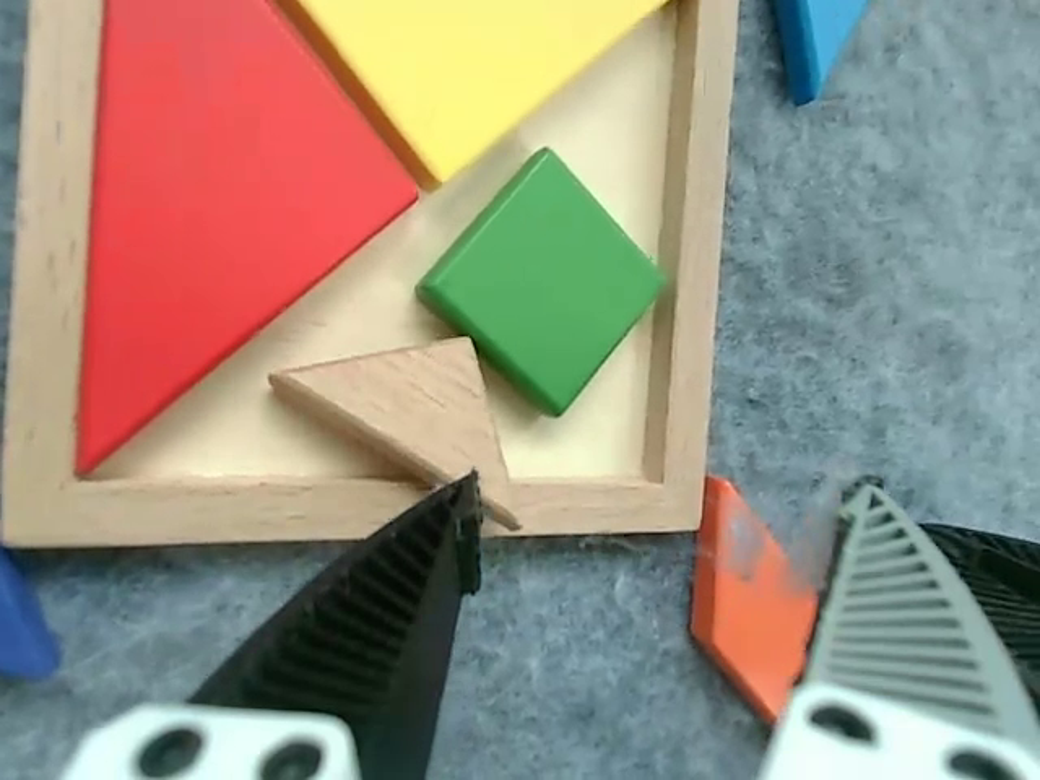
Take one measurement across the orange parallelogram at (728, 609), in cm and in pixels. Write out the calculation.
True size ≈ 2.7 cm
Edge pixels: (693, 638), (788, 562)
Size in pixels = √((788 - 693)² + (638 - 562)²) = 122 px
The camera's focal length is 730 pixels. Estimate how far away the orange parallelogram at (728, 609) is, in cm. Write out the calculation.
Distance = focal length × true size / size in pixels = 730 × 2.7 / 122 = 16.2 cm
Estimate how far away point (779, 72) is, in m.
0.165
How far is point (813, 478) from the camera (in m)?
0.171
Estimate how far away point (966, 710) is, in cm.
7.3
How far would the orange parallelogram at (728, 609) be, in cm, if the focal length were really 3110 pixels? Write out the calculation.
Distance = focal length × true size / size in pixels = 3110 × 2.7 / 122 = 68.8 cm
